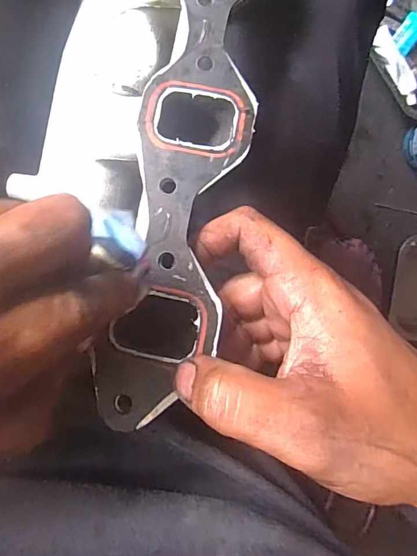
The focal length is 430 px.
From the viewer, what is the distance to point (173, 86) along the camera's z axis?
210 millimetres

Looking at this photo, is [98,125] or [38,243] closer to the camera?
[38,243]

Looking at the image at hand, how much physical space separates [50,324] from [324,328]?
11.8 centimetres

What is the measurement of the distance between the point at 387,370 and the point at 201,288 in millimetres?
85

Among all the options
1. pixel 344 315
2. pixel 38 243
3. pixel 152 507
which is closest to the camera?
pixel 38 243

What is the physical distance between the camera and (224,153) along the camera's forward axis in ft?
0.70

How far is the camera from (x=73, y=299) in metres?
0.15

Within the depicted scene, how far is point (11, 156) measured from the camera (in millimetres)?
268

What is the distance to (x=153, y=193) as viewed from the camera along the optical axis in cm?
21.1

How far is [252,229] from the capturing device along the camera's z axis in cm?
21.3

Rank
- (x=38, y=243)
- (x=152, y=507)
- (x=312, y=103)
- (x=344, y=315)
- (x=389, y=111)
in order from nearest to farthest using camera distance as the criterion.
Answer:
(x=38, y=243)
(x=344, y=315)
(x=152, y=507)
(x=312, y=103)
(x=389, y=111)

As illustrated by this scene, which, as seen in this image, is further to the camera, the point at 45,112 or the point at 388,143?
the point at 388,143

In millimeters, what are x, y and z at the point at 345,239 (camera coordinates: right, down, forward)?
(241, -78, 796)

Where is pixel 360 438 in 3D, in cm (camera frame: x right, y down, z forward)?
(5.5, 5.6, 18.2)

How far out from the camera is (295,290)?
0.682 ft

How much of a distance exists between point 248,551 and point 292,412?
3.29 inches

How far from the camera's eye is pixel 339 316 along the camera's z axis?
0.20 metres

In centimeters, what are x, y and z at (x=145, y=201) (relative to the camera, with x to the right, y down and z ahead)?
(-3.2, -4.0, 21.2)

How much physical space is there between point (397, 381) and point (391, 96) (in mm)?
680

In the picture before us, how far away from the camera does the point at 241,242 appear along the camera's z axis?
21.5 cm

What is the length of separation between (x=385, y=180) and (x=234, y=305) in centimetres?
66.3

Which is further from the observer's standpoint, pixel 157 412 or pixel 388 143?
pixel 388 143

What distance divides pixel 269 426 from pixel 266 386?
0.01m
